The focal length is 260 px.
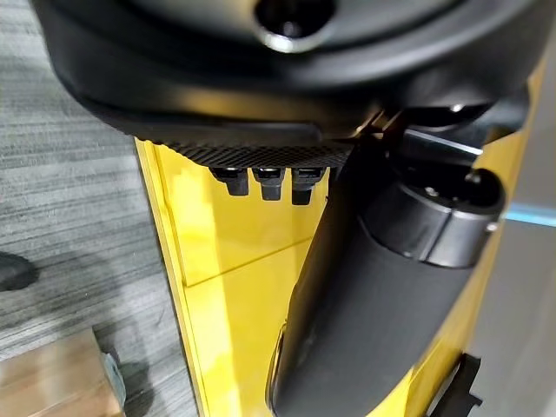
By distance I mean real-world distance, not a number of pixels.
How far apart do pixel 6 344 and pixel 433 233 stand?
770 mm

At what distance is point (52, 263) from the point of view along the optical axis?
0.53 metres

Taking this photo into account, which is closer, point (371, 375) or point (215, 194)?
point (371, 375)

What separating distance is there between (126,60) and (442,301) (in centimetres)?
8.1

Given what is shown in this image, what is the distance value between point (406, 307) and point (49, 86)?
2.207 ft

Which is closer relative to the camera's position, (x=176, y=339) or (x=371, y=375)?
(x=371, y=375)

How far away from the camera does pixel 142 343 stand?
2.247 feet

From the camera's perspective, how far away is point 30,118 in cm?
46.3

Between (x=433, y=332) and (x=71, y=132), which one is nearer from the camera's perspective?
(x=433, y=332)

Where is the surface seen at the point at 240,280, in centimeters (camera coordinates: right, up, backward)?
(-11.6, -13.5, -60.0)

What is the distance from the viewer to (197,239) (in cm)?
50.5

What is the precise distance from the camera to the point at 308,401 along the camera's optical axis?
0.284 feet

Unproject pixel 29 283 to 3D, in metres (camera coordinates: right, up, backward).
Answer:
(-0.507, -0.121, -0.508)

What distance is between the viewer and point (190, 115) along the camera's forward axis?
5.7 centimetres

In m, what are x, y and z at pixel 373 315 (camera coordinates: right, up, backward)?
(0.020, -0.023, -0.065)

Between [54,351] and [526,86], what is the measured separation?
75.7cm

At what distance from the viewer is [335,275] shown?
6.5cm

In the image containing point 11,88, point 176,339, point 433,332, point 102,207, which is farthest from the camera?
point 176,339

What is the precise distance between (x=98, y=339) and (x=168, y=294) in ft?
0.56

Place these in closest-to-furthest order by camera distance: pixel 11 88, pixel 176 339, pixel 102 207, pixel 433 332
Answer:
pixel 433 332, pixel 11 88, pixel 102 207, pixel 176 339

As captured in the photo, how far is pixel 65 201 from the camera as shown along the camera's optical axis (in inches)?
20.53

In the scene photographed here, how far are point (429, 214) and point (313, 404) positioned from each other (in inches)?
2.85

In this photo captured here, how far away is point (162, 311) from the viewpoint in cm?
70.5
